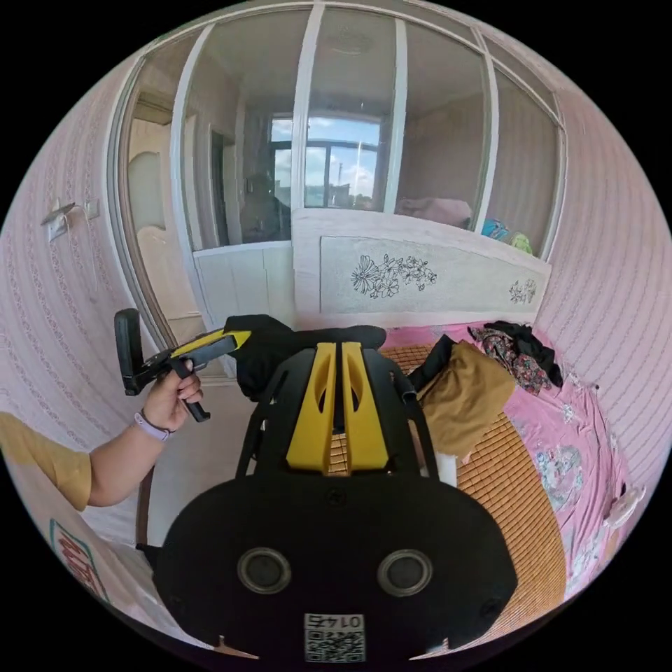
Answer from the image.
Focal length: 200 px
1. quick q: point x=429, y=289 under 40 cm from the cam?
No
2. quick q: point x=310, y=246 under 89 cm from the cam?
Yes
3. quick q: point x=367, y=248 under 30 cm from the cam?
No
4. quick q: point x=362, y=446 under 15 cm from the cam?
Yes
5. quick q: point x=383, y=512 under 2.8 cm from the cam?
No
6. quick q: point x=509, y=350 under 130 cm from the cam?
Yes
